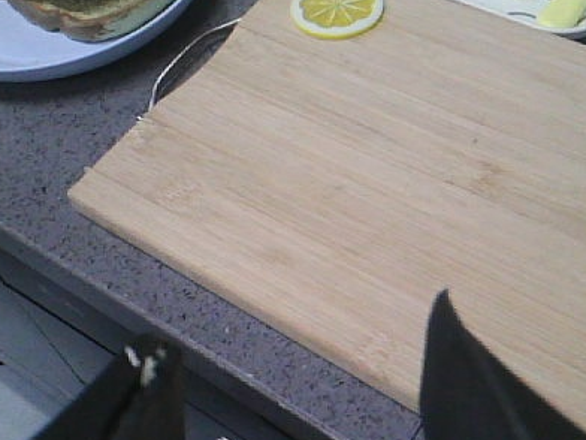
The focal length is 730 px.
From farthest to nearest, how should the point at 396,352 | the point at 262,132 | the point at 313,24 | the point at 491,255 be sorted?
the point at 313,24 → the point at 262,132 → the point at 491,255 → the point at 396,352

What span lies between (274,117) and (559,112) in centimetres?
15.5

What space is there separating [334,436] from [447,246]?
0.340 ft

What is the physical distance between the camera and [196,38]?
0.48 meters

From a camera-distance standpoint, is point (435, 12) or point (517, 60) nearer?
point (517, 60)

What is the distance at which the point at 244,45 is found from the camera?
44.9cm

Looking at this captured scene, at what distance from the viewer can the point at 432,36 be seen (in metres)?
0.44

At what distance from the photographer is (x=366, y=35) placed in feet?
1.46

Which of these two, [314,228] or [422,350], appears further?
[314,228]

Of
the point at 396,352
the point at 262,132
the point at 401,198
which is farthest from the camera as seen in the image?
the point at 262,132

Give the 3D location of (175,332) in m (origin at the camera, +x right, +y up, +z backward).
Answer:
(-0.057, -0.055, -0.361)

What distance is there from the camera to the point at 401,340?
1.092 ft

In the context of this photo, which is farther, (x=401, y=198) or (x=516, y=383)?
(x=401, y=198)

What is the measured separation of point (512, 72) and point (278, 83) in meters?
0.13

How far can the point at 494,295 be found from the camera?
0.34m

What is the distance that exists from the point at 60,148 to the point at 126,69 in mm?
72

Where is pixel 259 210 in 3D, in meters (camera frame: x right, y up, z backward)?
(-0.017, 0.005, -0.379)

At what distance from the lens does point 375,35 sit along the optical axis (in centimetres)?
44.5

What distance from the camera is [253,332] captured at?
35.7 cm

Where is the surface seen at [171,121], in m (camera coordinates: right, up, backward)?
(-0.070, 0.056, -0.419)

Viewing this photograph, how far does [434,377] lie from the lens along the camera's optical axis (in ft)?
0.33

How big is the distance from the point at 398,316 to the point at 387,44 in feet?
0.59

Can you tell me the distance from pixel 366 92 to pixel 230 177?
0.10 meters
